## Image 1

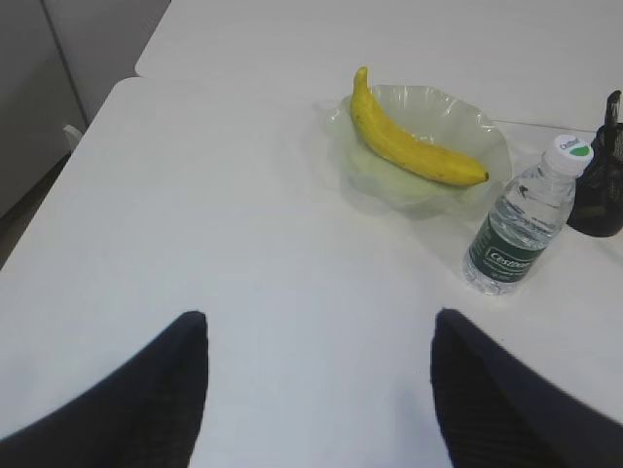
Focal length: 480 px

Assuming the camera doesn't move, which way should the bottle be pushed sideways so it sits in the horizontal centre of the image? Left
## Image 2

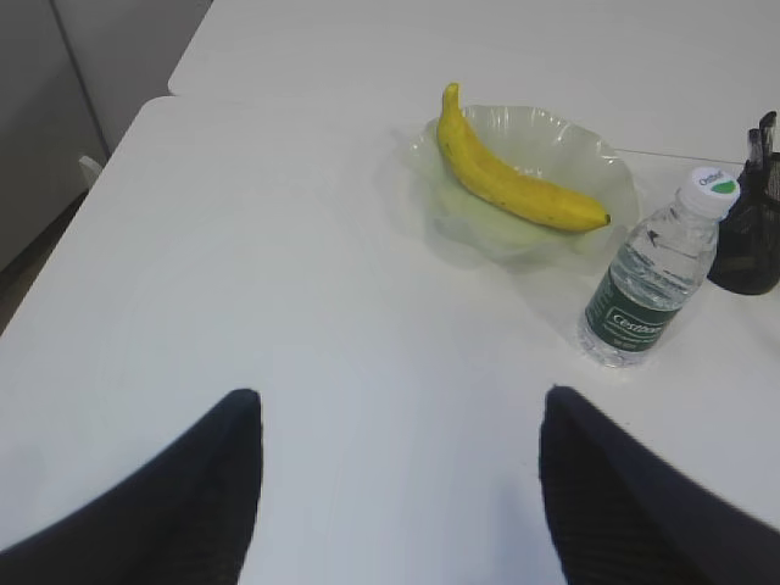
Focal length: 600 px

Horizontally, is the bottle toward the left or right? Right
